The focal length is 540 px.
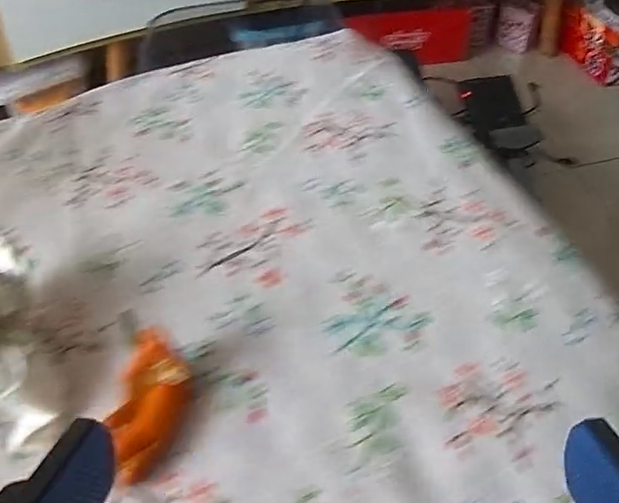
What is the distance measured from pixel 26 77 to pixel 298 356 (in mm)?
731

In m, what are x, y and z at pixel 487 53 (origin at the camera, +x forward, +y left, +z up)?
(1.052, -0.371, 0.422)

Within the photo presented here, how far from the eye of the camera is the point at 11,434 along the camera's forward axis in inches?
8.48

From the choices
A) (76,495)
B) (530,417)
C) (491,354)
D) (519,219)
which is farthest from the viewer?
(519,219)

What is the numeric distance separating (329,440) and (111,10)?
0.694 metres

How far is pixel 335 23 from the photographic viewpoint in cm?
57.5

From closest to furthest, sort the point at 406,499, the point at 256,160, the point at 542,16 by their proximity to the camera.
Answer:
the point at 406,499, the point at 256,160, the point at 542,16

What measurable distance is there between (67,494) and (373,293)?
199mm

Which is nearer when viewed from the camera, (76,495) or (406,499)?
(76,495)

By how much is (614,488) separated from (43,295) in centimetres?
27.4

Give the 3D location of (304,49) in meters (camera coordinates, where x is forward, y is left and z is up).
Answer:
(0.418, 0.006, 0.163)

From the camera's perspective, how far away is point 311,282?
272 millimetres

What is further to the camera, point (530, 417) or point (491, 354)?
point (491, 354)

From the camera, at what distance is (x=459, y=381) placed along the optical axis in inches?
9.19

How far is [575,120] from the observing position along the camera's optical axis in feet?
2.982

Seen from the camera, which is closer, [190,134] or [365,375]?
[365,375]

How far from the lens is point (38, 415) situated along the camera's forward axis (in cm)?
21.2

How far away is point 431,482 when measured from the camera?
20.3cm

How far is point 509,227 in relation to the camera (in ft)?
0.961

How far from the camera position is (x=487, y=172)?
0.325 m

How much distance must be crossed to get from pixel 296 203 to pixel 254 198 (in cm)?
2.5

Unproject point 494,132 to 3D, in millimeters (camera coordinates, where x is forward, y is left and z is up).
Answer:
(701, -252, 165)

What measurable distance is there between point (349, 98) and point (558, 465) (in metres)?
0.274
